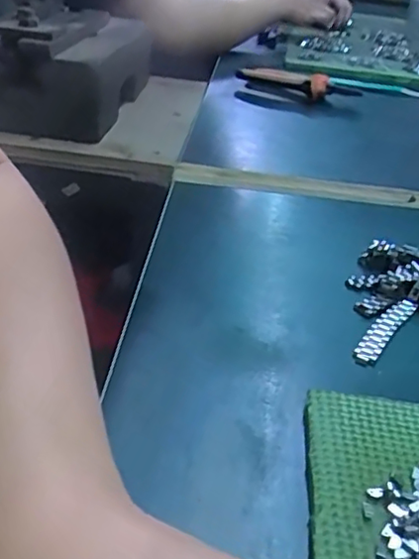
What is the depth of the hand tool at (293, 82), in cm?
76.4
